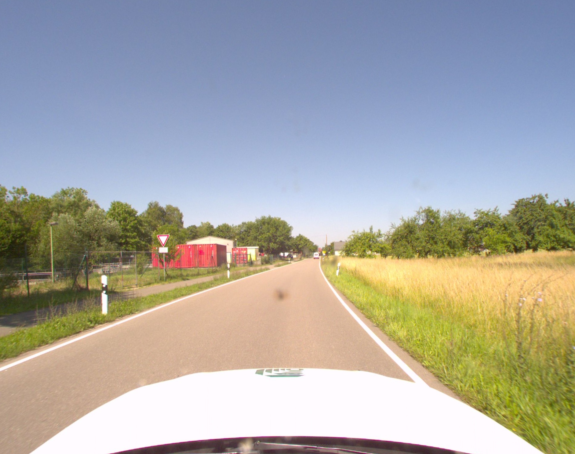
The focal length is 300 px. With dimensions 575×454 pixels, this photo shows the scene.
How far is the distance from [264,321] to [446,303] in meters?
4.60

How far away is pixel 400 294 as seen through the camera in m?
10.7

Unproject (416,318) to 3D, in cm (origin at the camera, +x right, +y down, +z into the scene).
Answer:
(271, 191, 618)

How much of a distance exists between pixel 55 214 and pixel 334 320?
6503 centimetres

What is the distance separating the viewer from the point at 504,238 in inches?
1563

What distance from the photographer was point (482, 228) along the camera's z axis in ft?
152

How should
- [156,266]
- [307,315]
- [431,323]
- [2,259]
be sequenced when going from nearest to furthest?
[431,323] → [307,315] → [2,259] → [156,266]

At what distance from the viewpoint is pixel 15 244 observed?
3825 cm

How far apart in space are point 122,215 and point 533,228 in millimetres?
75914

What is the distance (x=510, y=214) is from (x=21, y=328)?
59416mm

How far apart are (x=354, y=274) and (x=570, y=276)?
12.1 meters

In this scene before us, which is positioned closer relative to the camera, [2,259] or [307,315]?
[307,315]

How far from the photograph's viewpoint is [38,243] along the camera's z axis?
148 feet

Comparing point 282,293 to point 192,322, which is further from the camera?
point 282,293

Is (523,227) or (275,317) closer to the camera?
(275,317)

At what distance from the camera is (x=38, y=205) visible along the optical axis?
53.6 m

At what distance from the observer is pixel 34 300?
9119 millimetres

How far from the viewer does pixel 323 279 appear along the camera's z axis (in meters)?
19.0

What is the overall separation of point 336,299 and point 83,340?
288 inches

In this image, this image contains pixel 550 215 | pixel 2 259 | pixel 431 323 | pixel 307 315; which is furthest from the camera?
pixel 550 215

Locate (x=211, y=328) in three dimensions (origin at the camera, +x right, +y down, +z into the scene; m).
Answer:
(-1.63, 2.15, 6.11)

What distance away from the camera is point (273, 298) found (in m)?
10.3

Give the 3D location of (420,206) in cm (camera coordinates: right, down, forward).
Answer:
(1818, -257, 4177)
